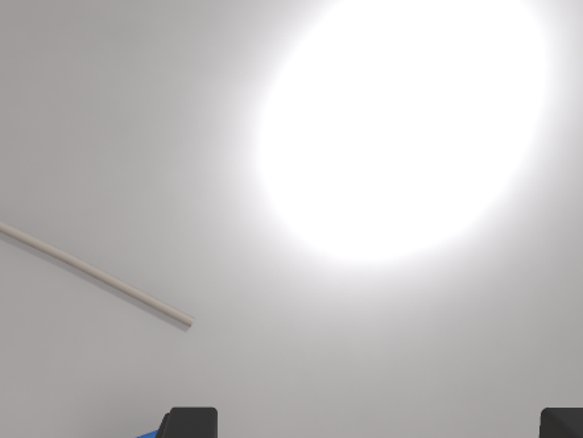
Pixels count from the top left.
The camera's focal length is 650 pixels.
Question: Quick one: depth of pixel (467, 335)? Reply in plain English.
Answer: Roughly 361 mm.

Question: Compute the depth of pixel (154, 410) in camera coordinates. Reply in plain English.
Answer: Pixel (154, 410) sits about 306 mm away.

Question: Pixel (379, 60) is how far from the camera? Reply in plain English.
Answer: Depth: 408 mm.

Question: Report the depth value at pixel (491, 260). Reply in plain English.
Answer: I'd say 380 mm.

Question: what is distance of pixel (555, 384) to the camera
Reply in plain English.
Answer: I'd estimate 364 mm.

